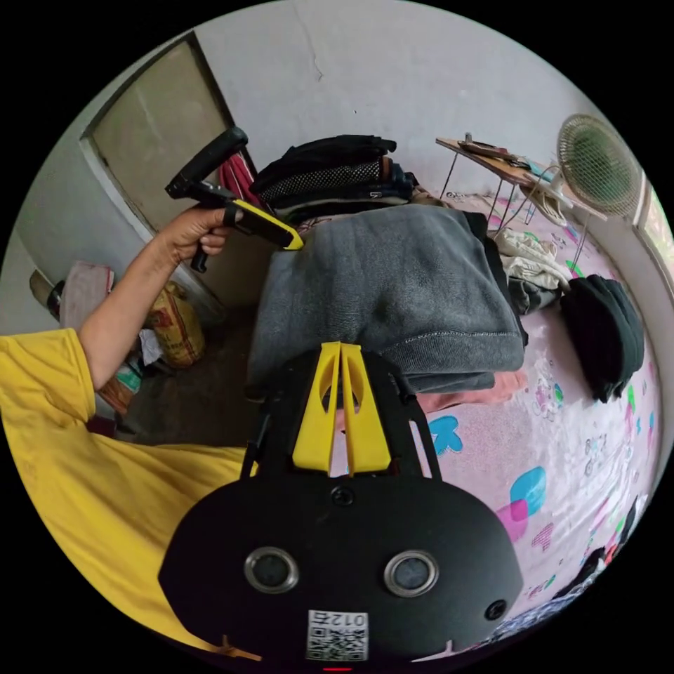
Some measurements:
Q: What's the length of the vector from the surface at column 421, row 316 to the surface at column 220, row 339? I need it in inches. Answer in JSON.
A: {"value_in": 93.0}
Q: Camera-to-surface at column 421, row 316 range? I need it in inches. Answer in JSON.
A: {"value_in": 9.8}
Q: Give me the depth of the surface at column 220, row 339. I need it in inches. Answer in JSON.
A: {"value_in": 81.7}
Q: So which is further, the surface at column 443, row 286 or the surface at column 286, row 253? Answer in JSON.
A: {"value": "surface at column 286, row 253"}
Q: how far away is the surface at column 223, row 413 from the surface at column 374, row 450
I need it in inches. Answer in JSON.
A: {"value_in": 82.4}
